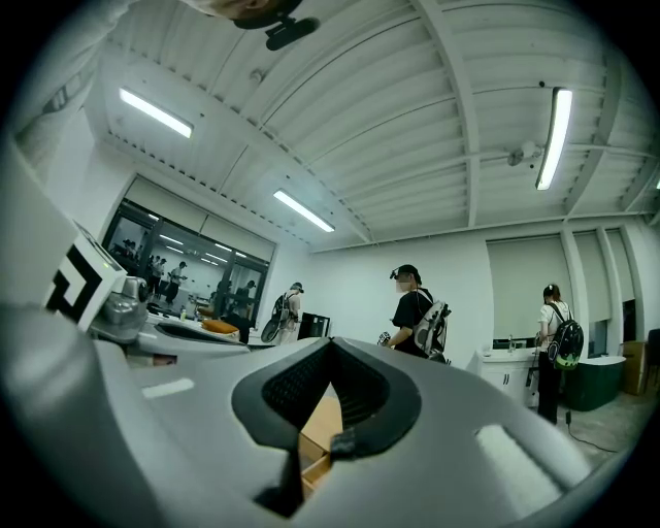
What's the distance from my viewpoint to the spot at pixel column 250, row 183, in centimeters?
About 227 centimeters
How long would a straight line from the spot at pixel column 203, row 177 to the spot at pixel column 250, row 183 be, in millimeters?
About 1021 millimeters
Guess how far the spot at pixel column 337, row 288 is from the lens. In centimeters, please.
About 338 centimeters
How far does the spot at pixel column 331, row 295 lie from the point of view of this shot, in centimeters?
About 341 centimeters
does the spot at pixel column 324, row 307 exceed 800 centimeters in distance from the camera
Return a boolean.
False
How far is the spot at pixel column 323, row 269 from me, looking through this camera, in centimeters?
About 384 centimeters
